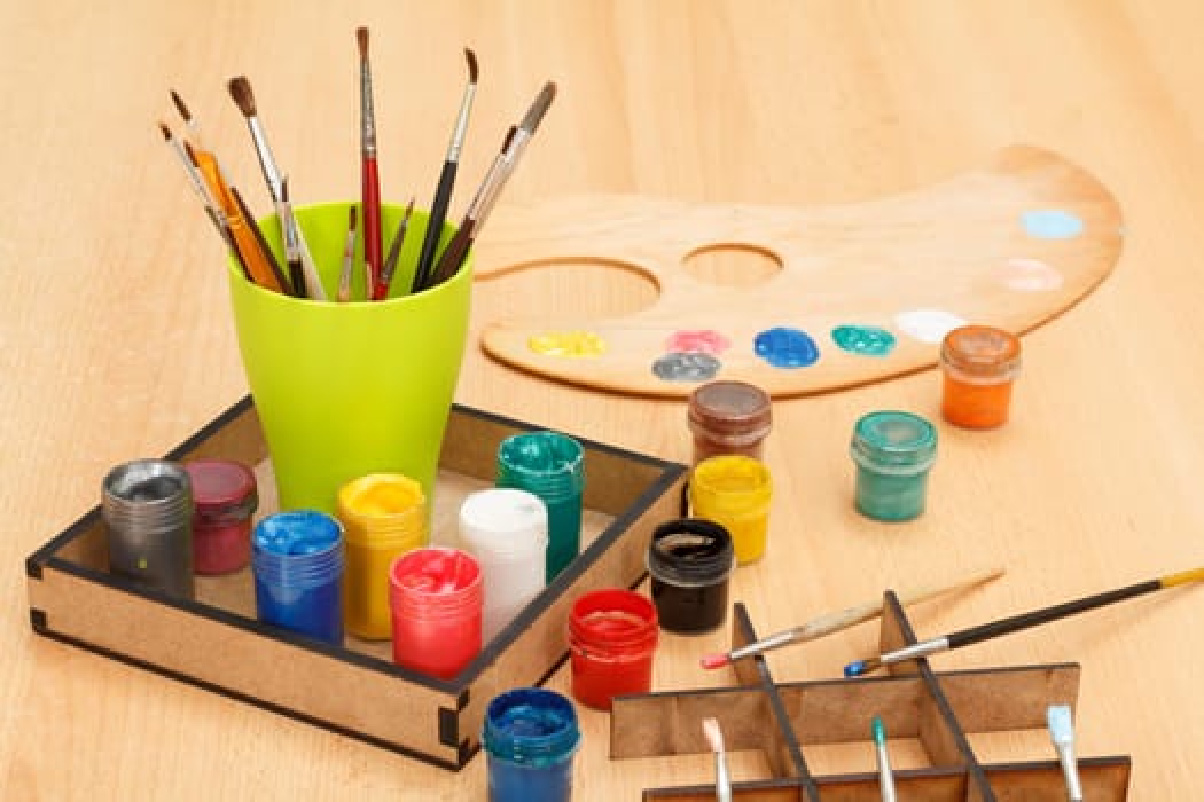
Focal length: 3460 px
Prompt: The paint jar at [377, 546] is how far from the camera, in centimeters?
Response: approximately 125 cm

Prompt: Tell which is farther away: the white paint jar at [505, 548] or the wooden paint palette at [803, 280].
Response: the wooden paint palette

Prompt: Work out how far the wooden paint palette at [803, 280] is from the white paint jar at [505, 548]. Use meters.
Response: approximately 0.32 m

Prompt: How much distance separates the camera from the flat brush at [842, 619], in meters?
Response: approximately 1.27 m

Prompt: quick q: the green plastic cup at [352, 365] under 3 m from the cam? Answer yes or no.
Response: yes

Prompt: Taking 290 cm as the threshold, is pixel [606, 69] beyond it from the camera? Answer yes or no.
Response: no

